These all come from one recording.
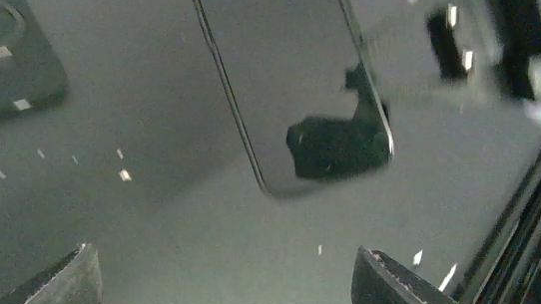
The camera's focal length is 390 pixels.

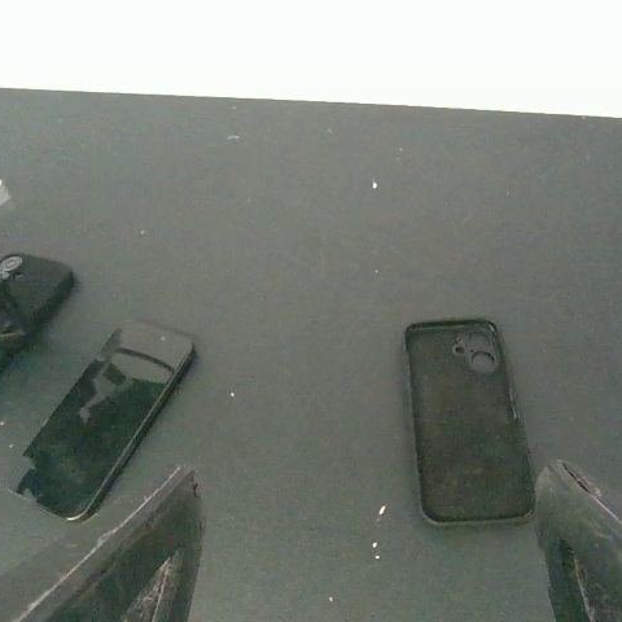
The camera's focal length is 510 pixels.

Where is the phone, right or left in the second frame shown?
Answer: Left.
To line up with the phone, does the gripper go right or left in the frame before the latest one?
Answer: Left.
